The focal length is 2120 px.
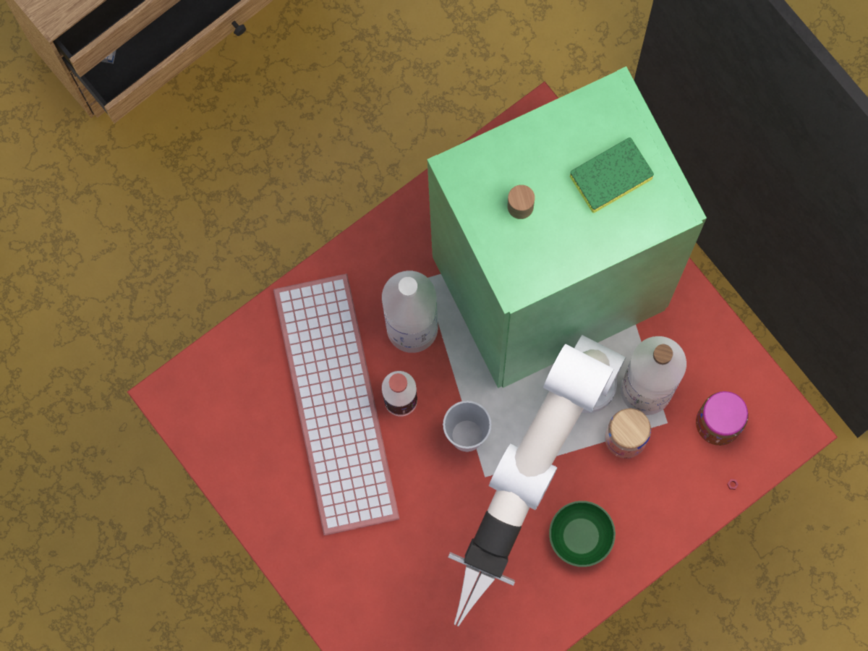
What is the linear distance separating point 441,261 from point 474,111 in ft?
3.969

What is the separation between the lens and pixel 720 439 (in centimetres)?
352.8

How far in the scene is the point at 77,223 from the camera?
4662mm

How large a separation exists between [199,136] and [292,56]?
0.908 ft

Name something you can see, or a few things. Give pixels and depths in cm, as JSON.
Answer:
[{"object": "bottle", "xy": [410, 311], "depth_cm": 338.2}, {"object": "cylinder", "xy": [521, 202], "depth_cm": 303.0}]

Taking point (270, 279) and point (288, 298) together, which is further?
point (270, 279)

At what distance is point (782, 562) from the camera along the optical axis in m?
4.486

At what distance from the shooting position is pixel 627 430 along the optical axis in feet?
11.453

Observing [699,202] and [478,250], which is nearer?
[478,250]

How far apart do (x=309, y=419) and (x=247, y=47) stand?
140.4 cm

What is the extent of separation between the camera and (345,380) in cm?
360.7

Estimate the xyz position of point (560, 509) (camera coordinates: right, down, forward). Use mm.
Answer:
(210, 307, 3533)

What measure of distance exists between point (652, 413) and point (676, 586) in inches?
38.73

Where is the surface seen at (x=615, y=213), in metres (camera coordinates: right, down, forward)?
(0.264, -0.162, 3.076)

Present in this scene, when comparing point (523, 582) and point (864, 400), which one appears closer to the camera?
point (523, 582)

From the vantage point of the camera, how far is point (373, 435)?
3586 mm

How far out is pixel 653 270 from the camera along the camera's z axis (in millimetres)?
3248

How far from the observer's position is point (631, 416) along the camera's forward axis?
3.496m
